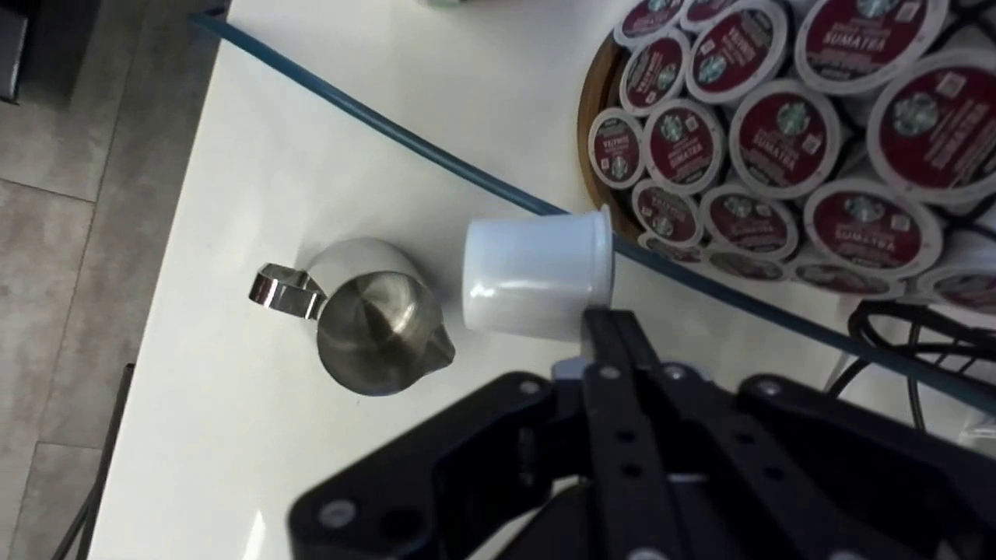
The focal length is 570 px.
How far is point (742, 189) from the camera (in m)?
0.272
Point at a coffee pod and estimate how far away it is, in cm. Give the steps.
Position in the image: (748, 220)
Edge pixels: (700, 203), (797, 244)
Apparent size = √((797 - 700)² + (244 - 203)²) = 105 px
Actual size ≈ 5.1 cm
Distance from the camera = focal length × actual size / apparent size = 570 × 5.1 / 105 = 27.7 cm
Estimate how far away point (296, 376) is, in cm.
36.5
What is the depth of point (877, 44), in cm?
20.6
